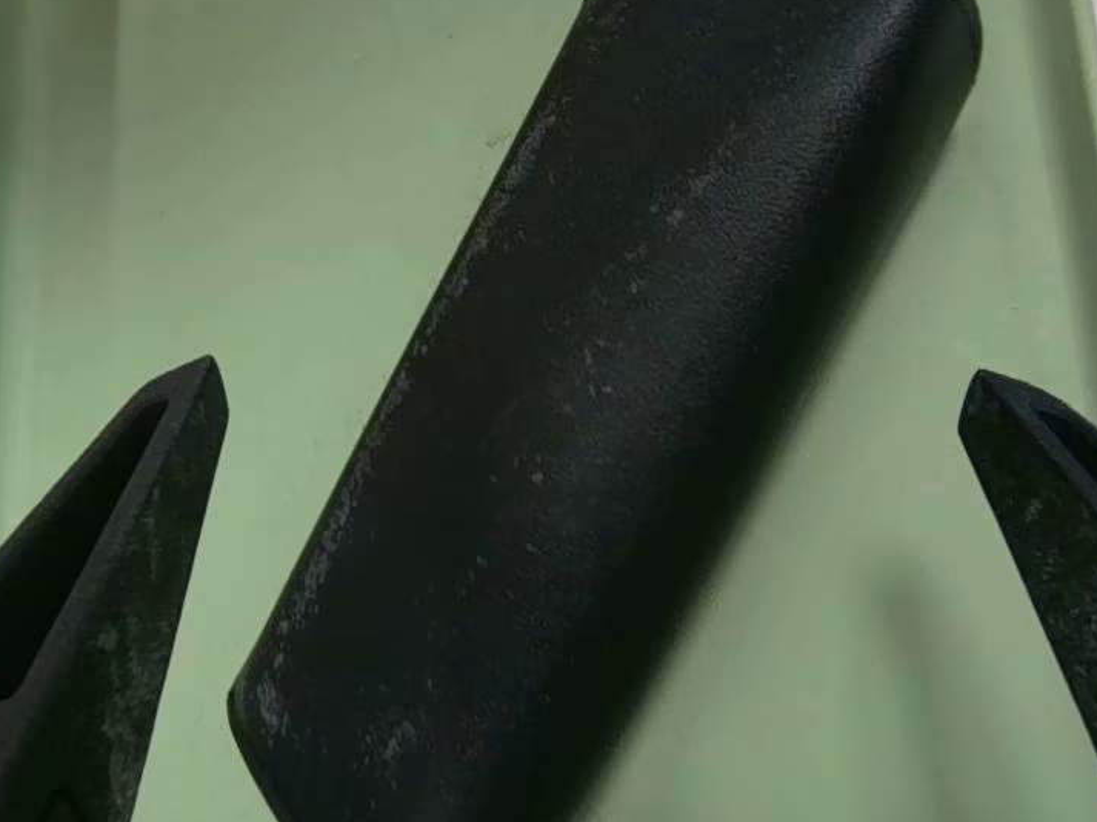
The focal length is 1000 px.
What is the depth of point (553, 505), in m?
0.160
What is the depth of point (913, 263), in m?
0.180
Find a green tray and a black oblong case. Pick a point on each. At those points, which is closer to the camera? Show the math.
Green tray: pixel (262, 53), depth ≈ 25.0 cm
Black oblong case: pixel (748, 102), depth ≈ 15.5 cm
Comparison: 15.5 < 25.0
Closer to the camera: black oblong case
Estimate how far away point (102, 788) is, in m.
0.084
